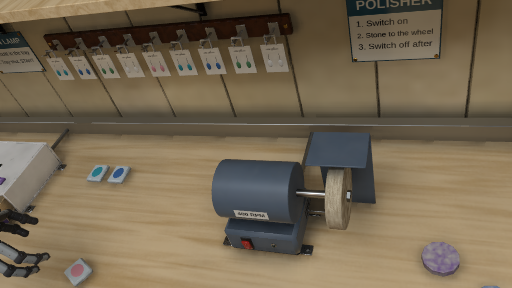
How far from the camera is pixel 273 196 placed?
820mm

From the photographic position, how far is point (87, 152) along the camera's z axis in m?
1.357

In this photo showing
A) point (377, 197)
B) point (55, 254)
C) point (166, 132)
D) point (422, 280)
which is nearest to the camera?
point (422, 280)

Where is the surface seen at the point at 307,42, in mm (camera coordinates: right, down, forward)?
(120, -237, 1012)

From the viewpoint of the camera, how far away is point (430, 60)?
3.146ft

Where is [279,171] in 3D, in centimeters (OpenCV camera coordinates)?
(4.5, 5.3, 83.5)

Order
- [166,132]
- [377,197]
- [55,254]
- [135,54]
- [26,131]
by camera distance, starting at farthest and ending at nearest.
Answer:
[26,131] → [166,132] → [135,54] → [55,254] → [377,197]

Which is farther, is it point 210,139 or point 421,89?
point 210,139

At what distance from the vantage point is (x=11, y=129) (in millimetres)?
1538

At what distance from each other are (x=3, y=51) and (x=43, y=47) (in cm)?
16.0

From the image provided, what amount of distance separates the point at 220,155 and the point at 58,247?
18.65 inches

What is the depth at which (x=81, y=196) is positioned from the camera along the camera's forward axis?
121.3 centimetres

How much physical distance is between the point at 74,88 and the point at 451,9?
1086 millimetres

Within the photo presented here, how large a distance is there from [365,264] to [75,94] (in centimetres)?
102.9

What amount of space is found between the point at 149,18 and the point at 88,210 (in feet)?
1.749

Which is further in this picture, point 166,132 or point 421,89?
point 166,132

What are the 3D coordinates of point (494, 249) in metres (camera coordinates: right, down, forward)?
(0.453, 0.200, 0.822)

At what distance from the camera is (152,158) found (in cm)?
126.0

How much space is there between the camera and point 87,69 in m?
1.194

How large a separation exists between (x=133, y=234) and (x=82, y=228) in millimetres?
159

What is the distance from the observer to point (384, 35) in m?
0.942

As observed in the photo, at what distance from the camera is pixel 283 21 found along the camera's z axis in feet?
3.185

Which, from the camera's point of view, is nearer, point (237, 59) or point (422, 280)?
point (422, 280)
